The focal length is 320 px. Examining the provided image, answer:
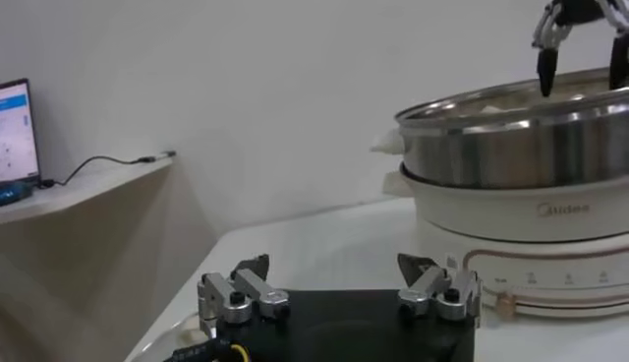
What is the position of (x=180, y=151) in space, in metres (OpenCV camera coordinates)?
(-0.328, -0.076, 0.770)

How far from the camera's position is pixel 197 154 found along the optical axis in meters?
0.77

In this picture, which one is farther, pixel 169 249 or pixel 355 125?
pixel 169 249

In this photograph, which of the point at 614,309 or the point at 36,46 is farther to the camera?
the point at 36,46

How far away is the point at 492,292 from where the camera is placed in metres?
0.34

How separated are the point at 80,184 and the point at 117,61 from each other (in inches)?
11.82

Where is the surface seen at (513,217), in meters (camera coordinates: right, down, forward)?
(0.186, 0.032, 0.304)

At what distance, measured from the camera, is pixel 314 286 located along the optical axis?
48.8 cm

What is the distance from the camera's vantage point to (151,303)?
89.1 cm

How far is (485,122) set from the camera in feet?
0.95

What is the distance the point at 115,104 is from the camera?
2.452 ft

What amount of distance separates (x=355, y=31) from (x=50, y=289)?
1053 millimetres

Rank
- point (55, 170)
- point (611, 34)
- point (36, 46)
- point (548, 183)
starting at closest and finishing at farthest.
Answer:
1. point (548, 183)
2. point (611, 34)
3. point (36, 46)
4. point (55, 170)

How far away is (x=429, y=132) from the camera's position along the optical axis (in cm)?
34.0

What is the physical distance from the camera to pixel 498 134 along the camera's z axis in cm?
28.6

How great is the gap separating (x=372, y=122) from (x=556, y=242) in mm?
483

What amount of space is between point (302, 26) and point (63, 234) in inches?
31.85

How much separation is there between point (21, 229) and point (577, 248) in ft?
3.82

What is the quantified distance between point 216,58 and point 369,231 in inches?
19.50

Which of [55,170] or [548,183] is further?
[55,170]

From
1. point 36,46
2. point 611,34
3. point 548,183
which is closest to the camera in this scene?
point 548,183

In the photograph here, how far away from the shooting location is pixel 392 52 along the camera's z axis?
684 mm

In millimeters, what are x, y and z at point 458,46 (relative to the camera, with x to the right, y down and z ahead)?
(296, -287, 673)
